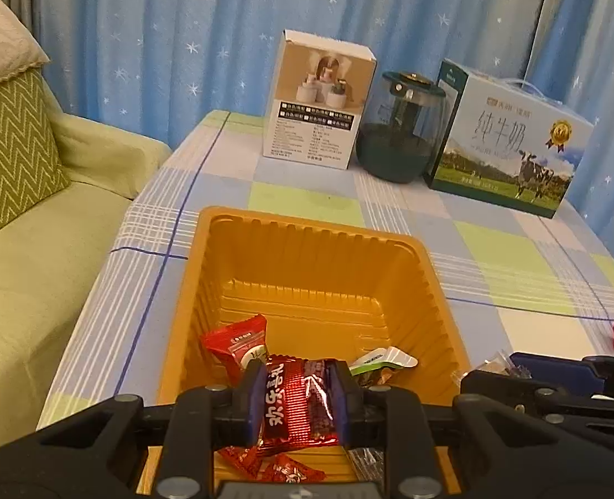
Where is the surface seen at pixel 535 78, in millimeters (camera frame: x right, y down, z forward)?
(515, -391, 776)

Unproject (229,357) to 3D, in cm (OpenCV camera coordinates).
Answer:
(-5.3, 7.3, 27.3)

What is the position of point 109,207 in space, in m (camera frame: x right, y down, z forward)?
(-0.511, -0.113, 0.985)

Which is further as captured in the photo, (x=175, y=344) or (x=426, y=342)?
(x=426, y=342)

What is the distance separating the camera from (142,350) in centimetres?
30.8

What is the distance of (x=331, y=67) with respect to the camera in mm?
545

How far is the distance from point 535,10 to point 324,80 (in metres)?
0.481

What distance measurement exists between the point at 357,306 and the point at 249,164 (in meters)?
0.293

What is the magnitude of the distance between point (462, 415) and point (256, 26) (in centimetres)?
97.6

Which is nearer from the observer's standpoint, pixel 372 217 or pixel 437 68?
pixel 372 217

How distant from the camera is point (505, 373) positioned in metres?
0.177

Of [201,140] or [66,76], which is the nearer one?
[201,140]

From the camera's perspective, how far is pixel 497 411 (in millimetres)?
86

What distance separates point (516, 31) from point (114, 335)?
822 mm

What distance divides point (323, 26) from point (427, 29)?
233 mm

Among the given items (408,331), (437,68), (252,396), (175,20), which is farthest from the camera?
(175,20)

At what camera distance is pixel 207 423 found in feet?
0.265

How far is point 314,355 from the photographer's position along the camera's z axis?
34.4 cm

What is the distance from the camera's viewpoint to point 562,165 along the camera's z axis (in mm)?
628

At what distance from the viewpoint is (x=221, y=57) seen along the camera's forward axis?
937mm

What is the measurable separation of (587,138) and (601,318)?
33.0cm

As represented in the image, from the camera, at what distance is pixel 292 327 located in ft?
1.195

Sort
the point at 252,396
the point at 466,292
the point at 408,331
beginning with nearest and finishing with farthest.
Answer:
the point at 252,396, the point at 408,331, the point at 466,292
